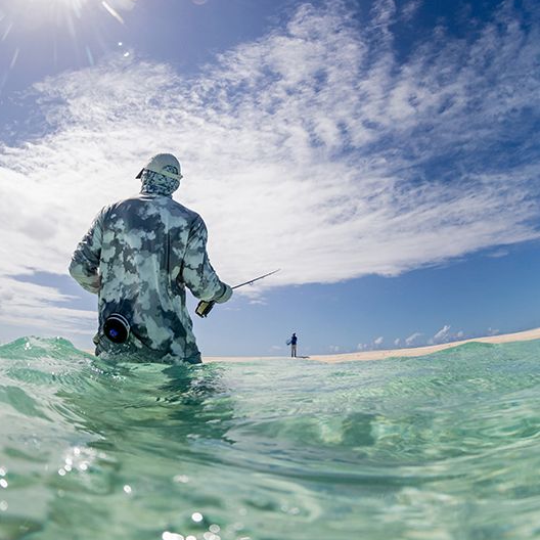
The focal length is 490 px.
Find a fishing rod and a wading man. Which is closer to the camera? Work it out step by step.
Fishing rod: at (210, 304), depth ≈ 233.9 cm
Wading man: at (147, 271), depth ≈ 208.4 cm
Comparison: 208.4 < 233.9
Closer: wading man
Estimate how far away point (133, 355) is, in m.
1.98
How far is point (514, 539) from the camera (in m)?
0.79
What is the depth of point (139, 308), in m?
2.03
